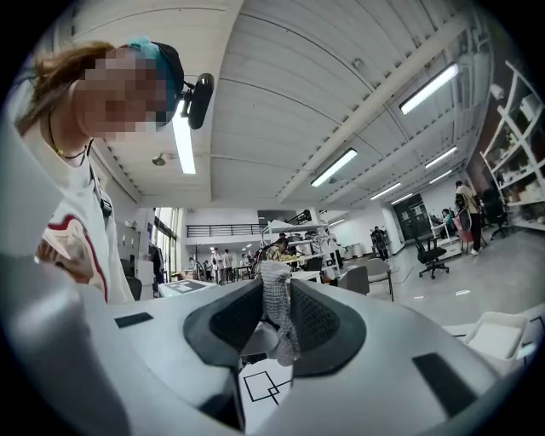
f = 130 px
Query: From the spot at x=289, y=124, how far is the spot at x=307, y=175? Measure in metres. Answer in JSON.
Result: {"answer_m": 1.28}
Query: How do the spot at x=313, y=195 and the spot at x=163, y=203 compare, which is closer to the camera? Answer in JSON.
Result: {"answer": "spot at x=163, y=203"}
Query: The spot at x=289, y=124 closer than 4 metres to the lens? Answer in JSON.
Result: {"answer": true}
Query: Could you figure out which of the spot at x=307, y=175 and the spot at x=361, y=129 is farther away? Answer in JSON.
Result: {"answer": "spot at x=307, y=175"}
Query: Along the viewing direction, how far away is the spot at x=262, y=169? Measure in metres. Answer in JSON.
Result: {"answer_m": 2.68}
